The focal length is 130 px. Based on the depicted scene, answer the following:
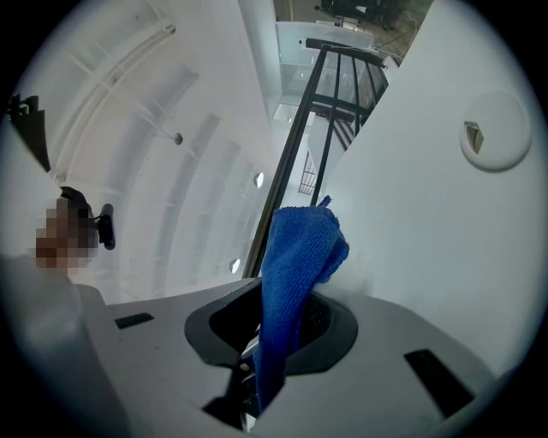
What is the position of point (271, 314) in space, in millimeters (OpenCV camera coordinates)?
(-1, 62, 71)

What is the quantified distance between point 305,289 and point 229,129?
507.5 cm

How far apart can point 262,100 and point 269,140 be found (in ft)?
5.17

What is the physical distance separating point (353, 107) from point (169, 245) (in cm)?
458.9

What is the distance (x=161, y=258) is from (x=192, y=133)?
351.9cm

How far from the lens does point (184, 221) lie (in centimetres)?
344.7

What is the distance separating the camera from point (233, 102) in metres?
2.65

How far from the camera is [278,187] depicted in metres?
0.71

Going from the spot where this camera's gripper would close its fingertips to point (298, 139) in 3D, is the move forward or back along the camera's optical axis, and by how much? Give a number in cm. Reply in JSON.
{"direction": "forward", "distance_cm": 63.8}

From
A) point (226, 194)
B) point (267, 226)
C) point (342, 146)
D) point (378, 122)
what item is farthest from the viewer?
point (226, 194)

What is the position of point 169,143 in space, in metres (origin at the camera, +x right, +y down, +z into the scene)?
(-2.399, -1.700, 2.256)

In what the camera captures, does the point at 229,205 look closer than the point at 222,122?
No

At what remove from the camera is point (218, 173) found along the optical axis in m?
4.28

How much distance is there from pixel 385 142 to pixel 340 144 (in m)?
2.75

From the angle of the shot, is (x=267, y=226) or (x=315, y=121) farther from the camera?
(x=315, y=121)

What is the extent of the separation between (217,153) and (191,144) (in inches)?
42.97

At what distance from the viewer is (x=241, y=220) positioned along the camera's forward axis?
6734 mm

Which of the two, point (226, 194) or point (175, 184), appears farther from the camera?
point (226, 194)

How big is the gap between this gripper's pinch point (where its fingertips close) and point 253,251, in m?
0.60

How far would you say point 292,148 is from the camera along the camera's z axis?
0.73m

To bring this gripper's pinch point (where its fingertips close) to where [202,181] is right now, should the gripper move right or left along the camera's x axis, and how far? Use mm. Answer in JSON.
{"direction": "left", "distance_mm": 2237}

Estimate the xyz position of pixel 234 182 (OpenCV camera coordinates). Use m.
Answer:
(-1.673, -1.467, 5.273)

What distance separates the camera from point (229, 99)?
8.432ft

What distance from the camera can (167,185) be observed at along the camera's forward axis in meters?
2.62

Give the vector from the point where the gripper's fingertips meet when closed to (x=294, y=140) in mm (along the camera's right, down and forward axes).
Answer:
(134, -529, 627)

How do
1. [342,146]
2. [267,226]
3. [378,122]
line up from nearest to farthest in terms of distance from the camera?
[378,122]
[267,226]
[342,146]

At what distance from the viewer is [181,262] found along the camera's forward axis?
357.5 centimetres
